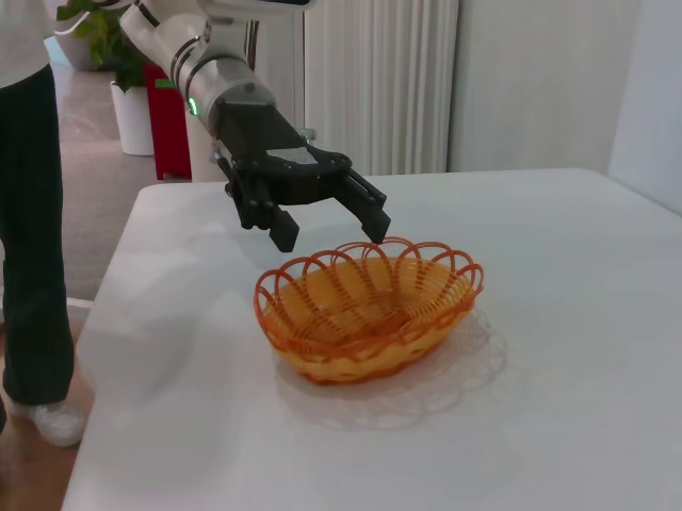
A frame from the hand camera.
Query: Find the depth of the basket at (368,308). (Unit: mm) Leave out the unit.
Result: 487
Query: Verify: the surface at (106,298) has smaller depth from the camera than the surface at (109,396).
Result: no
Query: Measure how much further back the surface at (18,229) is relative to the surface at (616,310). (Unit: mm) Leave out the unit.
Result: 740
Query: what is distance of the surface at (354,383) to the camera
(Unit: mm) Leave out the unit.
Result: 406
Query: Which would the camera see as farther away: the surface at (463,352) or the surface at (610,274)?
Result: surface at (610,274)
